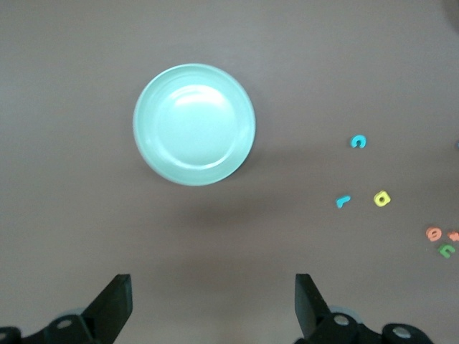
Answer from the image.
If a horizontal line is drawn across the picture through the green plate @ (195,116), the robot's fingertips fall below it.
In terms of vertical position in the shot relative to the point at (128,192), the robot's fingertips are further down.
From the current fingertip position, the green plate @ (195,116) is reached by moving 52mm to the left, 134mm up and 320mm forward.
